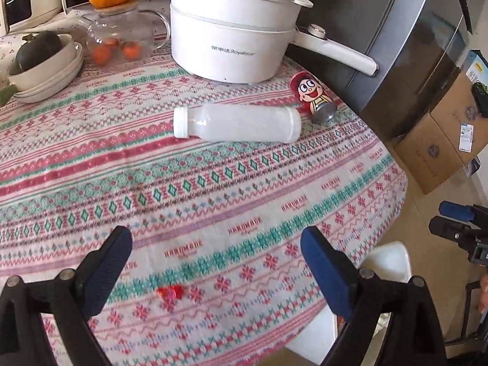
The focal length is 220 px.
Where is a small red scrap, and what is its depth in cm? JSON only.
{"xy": [170, 292], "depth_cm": 17.9}
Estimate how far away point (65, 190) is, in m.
0.215
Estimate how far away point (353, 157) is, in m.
0.303
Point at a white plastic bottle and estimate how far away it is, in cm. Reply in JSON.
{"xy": [237, 123], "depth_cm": 25.8}
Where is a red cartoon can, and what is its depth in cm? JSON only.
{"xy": [313, 98], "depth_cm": 30.7}
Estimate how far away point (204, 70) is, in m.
0.324
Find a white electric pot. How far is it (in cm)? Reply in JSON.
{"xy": [232, 40], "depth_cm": 26.7}
